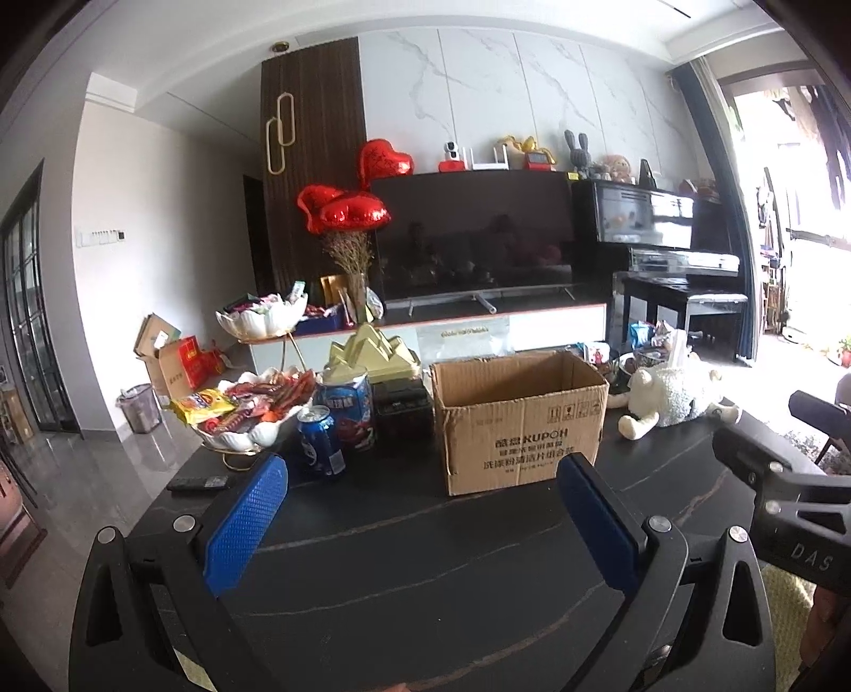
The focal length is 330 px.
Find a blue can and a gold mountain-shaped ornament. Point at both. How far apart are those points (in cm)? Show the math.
Blue can: pixel (320, 439), depth ≈ 47.3 cm
Gold mountain-shaped ornament: pixel (373, 354), depth ≈ 65.8 cm
Difference across the image ≈ 14.5 cm
Depth difference = 65.8 - 47.3 = 18.5 cm
Total distance = √(difference across the image² + depth difference²) = √(14.5² + 18.5²) = 23.5 cm
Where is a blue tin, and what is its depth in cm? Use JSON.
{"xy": [349, 408], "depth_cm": 53.8}
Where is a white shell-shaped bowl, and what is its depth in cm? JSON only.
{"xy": [245, 408], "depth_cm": 52.6}
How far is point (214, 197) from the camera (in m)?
2.537
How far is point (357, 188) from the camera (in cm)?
166.3
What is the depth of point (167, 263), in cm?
196.4
